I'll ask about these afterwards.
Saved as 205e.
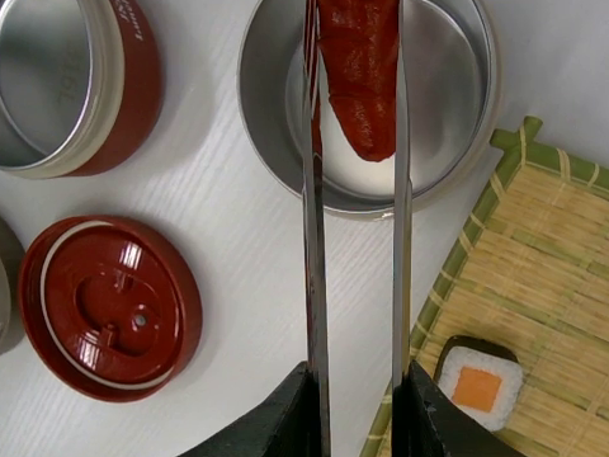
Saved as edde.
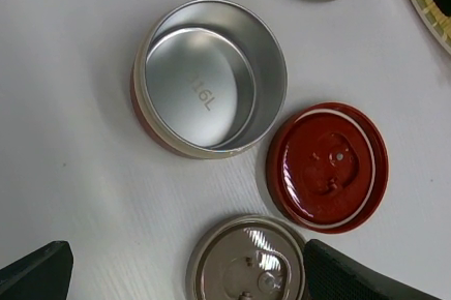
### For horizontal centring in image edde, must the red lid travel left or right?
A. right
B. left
B. left

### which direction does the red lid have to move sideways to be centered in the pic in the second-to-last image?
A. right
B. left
A. right

